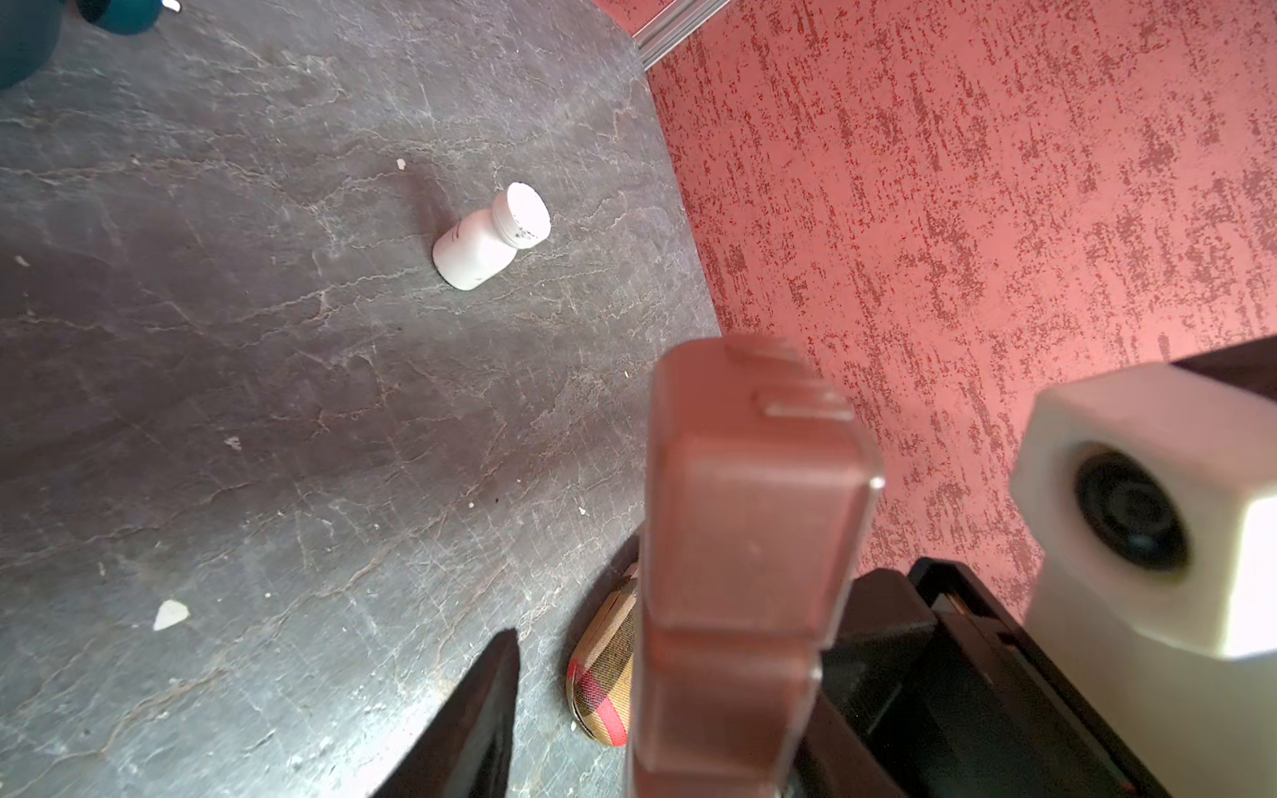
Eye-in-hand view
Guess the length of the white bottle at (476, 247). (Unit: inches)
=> 3.0
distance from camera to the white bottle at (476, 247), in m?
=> 0.261
